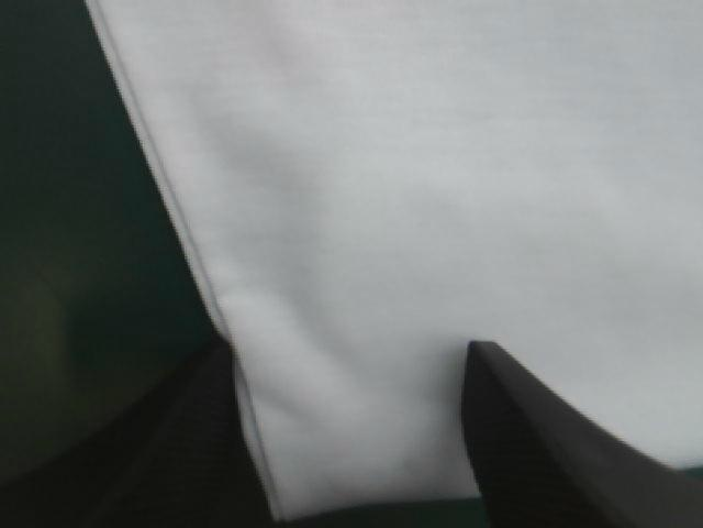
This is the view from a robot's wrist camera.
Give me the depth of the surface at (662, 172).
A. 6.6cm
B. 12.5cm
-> B.
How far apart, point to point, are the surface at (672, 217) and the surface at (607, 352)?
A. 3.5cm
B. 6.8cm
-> A.
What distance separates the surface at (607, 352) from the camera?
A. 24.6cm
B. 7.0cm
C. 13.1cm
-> C.
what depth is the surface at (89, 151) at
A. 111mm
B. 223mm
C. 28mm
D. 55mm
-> A.
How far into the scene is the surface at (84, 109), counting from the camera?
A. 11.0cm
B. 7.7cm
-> A.
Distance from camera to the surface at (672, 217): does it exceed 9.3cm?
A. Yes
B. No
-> A.
